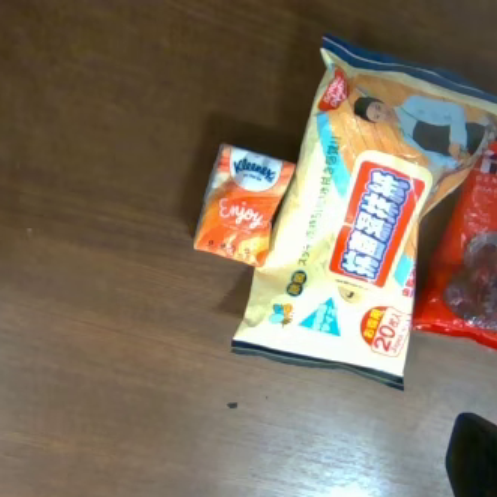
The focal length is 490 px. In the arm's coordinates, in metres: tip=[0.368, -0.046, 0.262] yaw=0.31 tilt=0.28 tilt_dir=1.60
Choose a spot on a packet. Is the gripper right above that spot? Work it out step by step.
Packet: at (403, 122)
Going straight down, the gripper lands at: (184, 248)
Offset right in the image ≈ 0.144 m
Offset up in the image ≈ 0.090 m
Image right, in the arm's axes = (cos(yaw), sin(yaw)) = (cos(0.31), sin(0.31)) = (0.952, 0.305)
Image up, in the arm's axes = (-sin(yaw), cos(yaw)) = (-0.305, 0.952)
Move = offset right × image right + offset up × image up = 0.144 × (0.952, 0.305) + 0.090 × (-0.305, 0.952) = (0.110, 0.130) m
New position = tip + move = (0.368, -0.046) + (0.110, 0.130) = (0.478, 0.084) m
Distance to move = √(0.110² + 0.130²) = 0.170 m
Lined up (within 0.02 m)? 0.170 ≥ 0.02, so no
